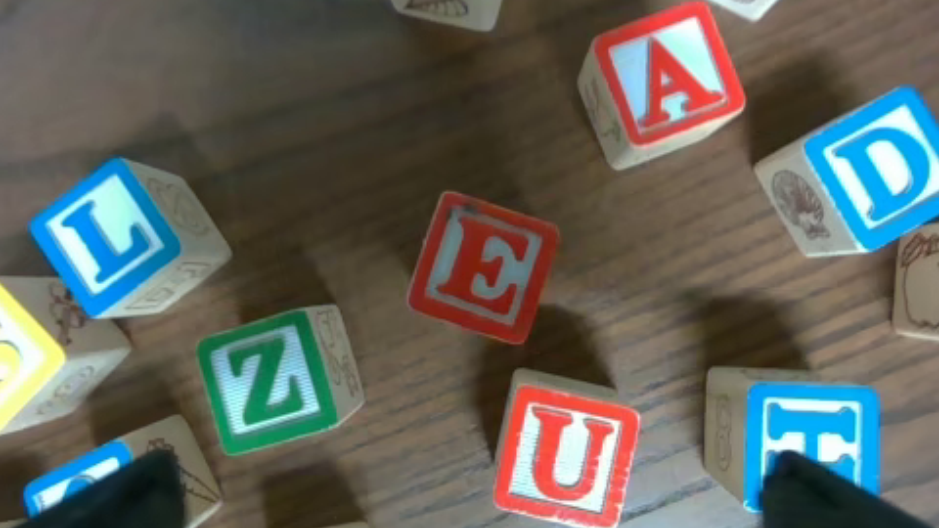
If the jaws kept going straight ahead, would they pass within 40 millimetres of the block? No
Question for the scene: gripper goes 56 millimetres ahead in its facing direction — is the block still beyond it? Yes
